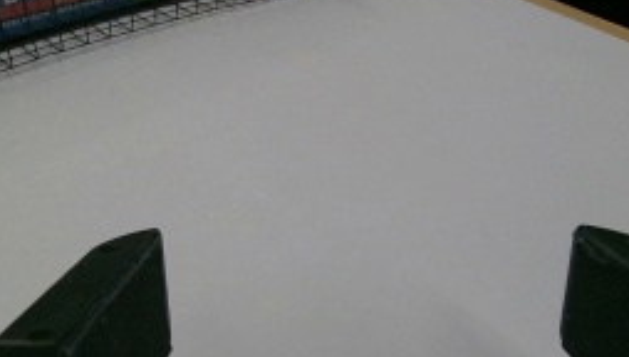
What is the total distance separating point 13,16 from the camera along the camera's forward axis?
11.12 inches

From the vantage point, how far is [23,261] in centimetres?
18.1

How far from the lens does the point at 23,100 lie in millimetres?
249

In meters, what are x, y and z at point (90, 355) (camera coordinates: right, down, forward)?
(-0.025, 0.020, 0.059)

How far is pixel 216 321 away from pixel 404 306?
0.06 m

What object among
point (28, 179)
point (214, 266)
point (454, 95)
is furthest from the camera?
point (454, 95)

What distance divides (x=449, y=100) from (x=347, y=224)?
10.9 cm

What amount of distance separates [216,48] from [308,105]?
0.07 meters

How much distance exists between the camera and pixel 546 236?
211mm

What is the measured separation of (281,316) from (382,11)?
244 mm

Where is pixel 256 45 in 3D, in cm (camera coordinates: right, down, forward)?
(-3.2, -7.3, 30.7)

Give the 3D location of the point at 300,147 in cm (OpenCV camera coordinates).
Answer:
(-0.6, -1.3, 24.1)

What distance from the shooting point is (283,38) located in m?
0.32

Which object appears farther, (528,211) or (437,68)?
(437,68)

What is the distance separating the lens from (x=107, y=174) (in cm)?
21.7

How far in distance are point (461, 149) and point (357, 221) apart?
72mm

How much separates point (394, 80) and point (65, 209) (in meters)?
0.17

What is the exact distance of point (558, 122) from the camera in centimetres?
27.3

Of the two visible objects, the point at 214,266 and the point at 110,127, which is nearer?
the point at 214,266

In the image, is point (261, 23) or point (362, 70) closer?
point (362, 70)

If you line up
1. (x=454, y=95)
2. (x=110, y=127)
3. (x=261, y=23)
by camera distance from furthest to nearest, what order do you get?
(x=261, y=23)
(x=454, y=95)
(x=110, y=127)

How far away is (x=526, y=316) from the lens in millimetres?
182

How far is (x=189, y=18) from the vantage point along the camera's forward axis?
0.33m
